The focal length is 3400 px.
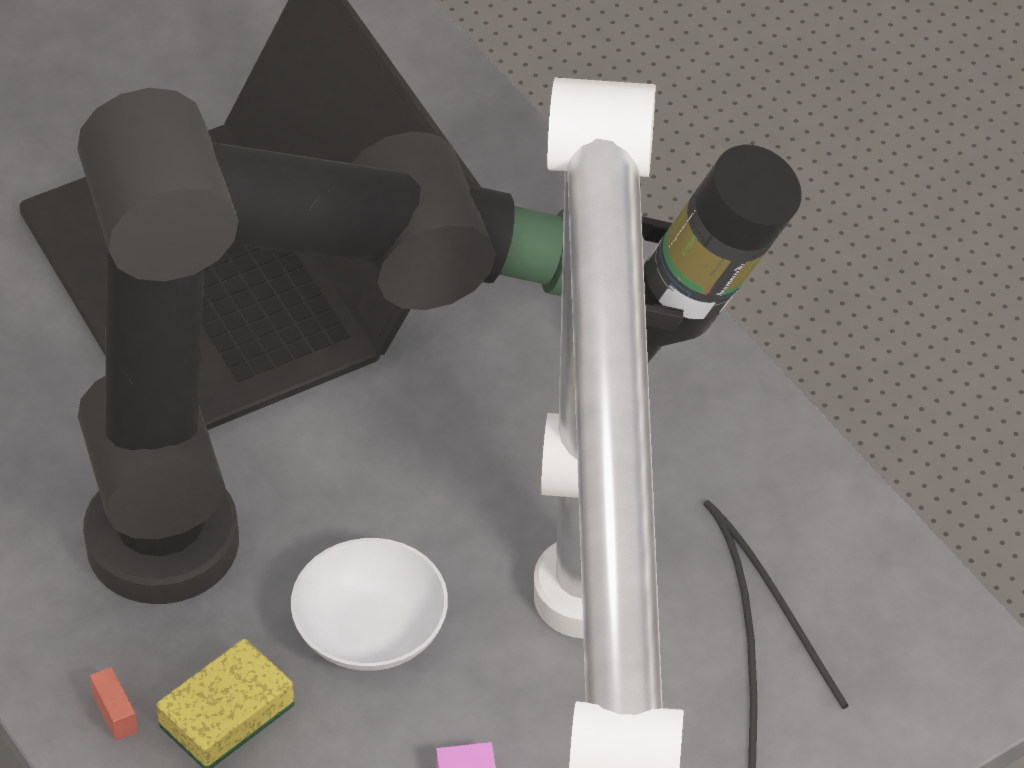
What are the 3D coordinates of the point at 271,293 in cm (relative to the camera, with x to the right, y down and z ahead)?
(-21.7, -8.2, 307.3)

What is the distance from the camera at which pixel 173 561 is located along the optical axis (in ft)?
9.371

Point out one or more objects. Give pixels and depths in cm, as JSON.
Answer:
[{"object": "bowl", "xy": [369, 603], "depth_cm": 286.7}, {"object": "sponge", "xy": [225, 704], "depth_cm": 276.6}]

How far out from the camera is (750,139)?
406.4 cm

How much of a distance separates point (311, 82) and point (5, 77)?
1.122ft

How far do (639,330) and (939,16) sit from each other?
191.5 cm

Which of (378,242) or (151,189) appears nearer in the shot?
(151,189)

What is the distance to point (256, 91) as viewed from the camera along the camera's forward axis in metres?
3.168

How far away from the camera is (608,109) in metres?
2.421

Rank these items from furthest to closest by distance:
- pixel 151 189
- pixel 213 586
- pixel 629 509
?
pixel 213 586 > pixel 151 189 > pixel 629 509

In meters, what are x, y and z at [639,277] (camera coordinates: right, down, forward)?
(0.090, -0.075, 2.396)

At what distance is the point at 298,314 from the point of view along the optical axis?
305.7cm

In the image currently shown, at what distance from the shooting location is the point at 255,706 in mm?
2765

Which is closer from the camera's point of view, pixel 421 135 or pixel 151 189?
pixel 151 189

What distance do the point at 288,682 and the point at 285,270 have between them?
0.467m

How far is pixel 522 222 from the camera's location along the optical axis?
2.782 metres

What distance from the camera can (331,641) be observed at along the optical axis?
2.841m

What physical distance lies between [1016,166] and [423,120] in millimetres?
1255
